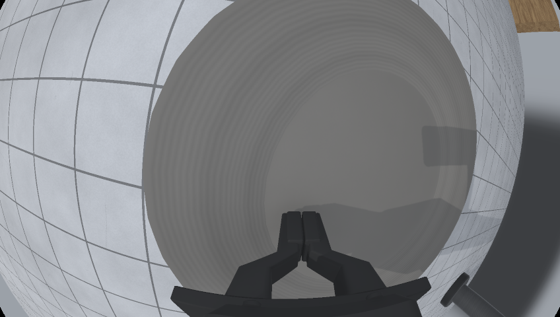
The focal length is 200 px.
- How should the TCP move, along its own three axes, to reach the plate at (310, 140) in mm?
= 4 to the right; 36 up; 17 forward
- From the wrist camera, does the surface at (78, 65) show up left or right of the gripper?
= left
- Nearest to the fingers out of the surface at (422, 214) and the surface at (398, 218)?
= surface at (398, 218)
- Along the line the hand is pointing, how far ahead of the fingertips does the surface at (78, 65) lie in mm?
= 5
